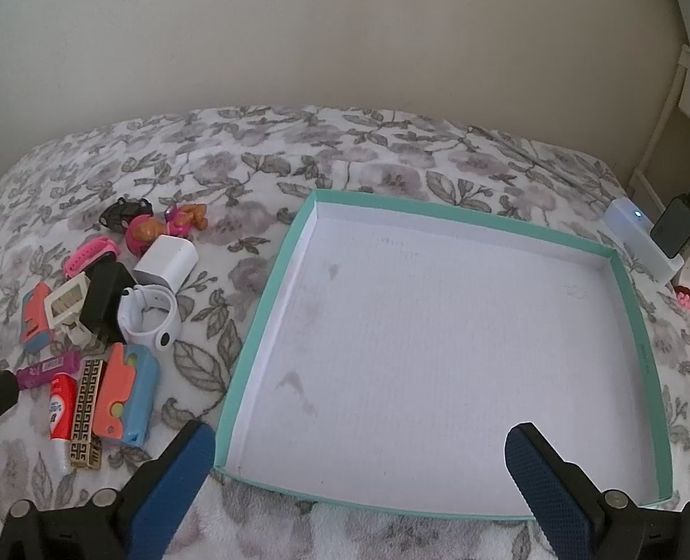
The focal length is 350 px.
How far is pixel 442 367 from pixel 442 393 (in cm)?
1.9

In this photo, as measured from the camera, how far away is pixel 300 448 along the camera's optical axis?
0.620 feet

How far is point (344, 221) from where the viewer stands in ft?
1.031

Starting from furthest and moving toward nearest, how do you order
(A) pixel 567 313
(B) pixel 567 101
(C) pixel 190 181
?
1. (B) pixel 567 101
2. (C) pixel 190 181
3. (A) pixel 567 313

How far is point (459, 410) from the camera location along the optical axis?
20.2cm

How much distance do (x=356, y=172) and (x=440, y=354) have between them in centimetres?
22.2

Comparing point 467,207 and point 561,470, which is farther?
point 467,207

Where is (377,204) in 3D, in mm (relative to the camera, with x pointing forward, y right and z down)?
(298, 28, -66)

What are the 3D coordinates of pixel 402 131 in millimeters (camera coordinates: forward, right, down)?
(447, 76, -205)

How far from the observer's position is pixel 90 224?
341 millimetres

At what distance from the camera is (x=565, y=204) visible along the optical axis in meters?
0.355

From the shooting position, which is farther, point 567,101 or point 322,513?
point 567,101

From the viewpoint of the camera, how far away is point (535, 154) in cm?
43.3

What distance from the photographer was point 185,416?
0.202 metres

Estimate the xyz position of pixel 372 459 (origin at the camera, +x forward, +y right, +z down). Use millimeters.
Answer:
(184, 16, 104)

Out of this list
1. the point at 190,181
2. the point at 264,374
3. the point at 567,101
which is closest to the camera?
the point at 264,374

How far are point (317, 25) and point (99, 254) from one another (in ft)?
1.475

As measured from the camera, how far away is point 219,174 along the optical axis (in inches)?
14.87

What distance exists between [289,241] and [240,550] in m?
0.215

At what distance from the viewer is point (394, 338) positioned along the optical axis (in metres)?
0.237

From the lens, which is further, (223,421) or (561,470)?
(223,421)

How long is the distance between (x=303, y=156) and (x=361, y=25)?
26.6 centimetres

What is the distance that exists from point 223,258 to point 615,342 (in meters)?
0.349
